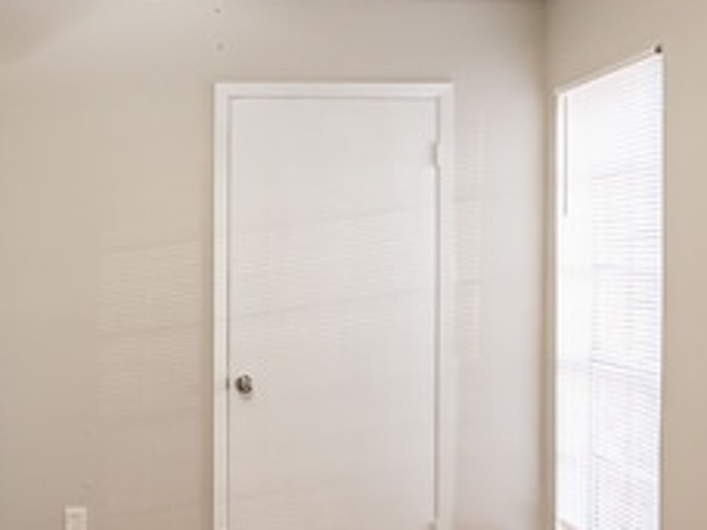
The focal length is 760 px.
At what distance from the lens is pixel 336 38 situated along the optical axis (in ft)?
10.1

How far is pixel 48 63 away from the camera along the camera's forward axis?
273cm

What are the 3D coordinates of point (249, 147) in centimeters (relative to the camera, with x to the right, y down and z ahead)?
(-43, -45, 293)

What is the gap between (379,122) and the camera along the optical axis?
10.1 ft

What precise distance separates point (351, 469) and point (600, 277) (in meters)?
1.13

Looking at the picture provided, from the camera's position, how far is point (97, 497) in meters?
2.77

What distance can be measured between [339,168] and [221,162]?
1.50ft

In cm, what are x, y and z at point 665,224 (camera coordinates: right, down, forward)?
(87, -12, 266)

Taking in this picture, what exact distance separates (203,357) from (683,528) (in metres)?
1.58

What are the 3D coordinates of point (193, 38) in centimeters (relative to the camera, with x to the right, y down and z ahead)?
(-64, -87, 289)

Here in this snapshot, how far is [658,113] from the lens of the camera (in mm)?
2737

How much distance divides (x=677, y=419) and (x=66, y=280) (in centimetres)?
204

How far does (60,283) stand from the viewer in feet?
9.00

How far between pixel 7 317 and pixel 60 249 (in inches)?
13.1

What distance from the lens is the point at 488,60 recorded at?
3.22 meters

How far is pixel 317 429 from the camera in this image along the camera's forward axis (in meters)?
3.00

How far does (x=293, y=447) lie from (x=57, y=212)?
1283 millimetres

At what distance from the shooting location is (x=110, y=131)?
2.80m
